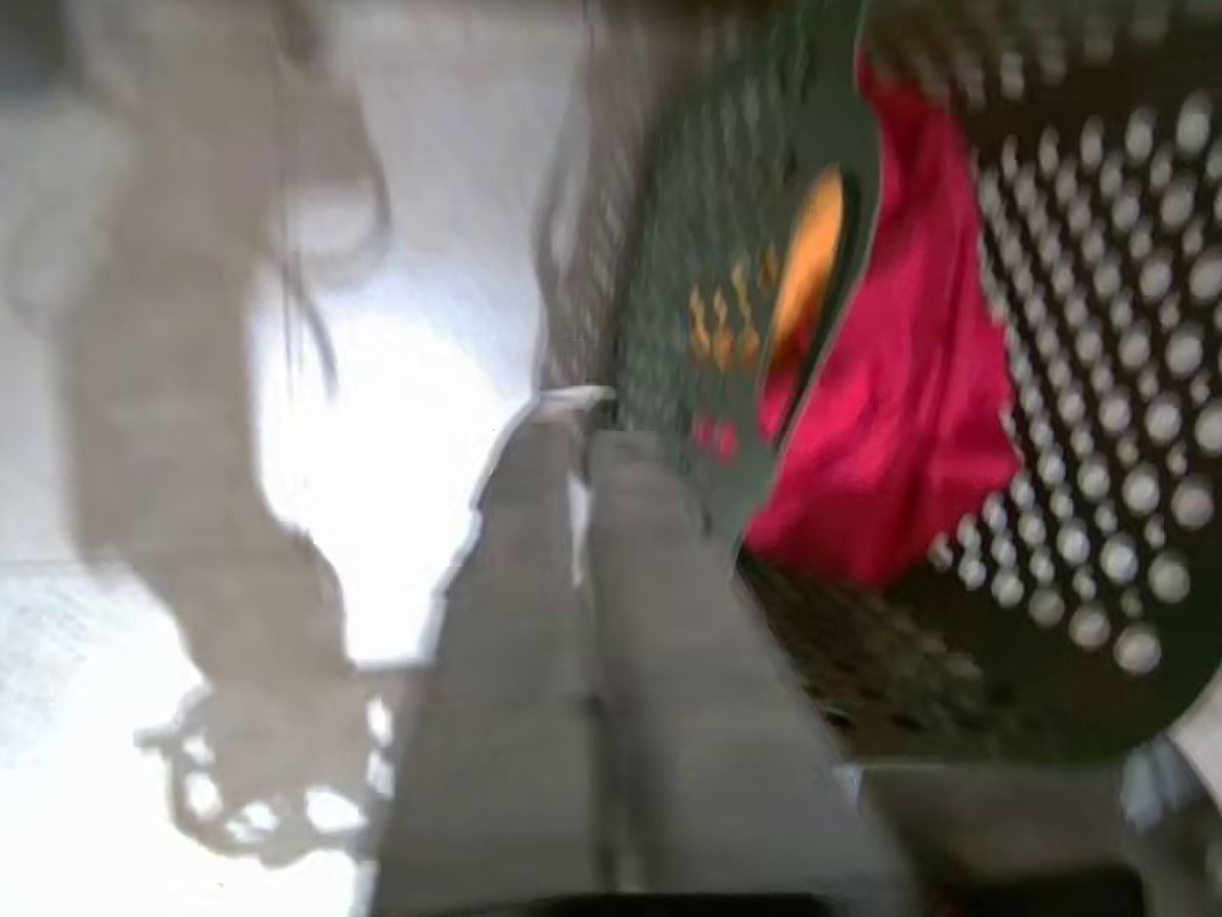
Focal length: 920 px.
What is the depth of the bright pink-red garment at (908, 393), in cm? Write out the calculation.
Physical span: about 26.4 cm
Edge pixels: (860, 584), (968, 160)
Apparent span = sqrt((968 - 860)^2 + (584 - 160)^2) = 438 px
Depth = focal length * physical span / apparent span = 920 * 26.4 / 438 = 55.5 cm
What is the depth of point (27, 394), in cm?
61.0
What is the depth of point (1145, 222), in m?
0.507
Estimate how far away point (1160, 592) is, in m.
0.480
